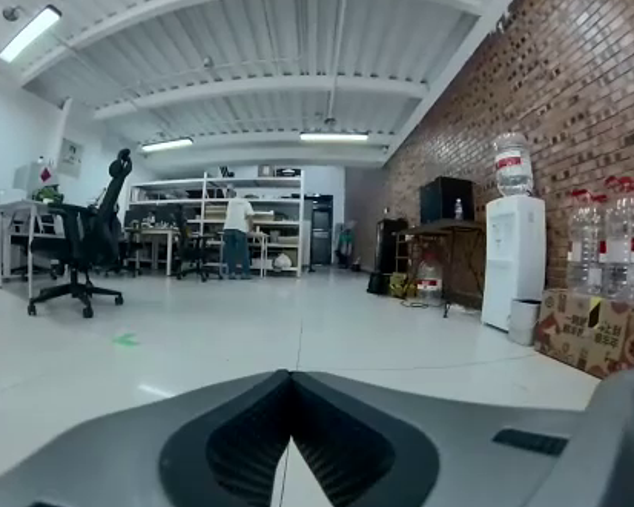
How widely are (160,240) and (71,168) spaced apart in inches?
82.76

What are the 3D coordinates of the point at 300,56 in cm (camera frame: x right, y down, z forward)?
(-13.3, -247.2, 238.3)

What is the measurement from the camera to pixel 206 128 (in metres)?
3.946

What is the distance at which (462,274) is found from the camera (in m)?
2.242

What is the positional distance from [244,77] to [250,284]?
2.943 metres

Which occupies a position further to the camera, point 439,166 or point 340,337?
point 439,166

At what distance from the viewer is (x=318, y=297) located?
2.409 metres

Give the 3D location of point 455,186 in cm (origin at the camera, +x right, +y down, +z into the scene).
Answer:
(132.7, -62.5, 205.5)

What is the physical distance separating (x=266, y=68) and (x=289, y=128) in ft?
5.435

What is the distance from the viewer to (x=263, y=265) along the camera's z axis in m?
4.095

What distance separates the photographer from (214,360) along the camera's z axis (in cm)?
78.8

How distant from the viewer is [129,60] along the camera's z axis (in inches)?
73.74

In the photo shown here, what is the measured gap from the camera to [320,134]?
3701mm

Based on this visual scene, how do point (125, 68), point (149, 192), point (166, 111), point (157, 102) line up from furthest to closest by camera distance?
point (149, 192)
point (166, 111)
point (157, 102)
point (125, 68)

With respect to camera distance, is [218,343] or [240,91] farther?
[240,91]

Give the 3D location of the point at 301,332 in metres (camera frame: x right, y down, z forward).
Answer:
(-0.078, 0.437, 1.243)

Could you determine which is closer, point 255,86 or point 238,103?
point 255,86

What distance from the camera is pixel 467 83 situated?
6.244 feet

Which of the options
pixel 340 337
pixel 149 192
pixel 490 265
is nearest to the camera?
pixel 340 337

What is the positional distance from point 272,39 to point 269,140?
2.300 meters

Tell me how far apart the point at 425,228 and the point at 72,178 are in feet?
16.493

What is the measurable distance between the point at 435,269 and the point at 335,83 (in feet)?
8.444

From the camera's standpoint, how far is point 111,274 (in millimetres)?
2730
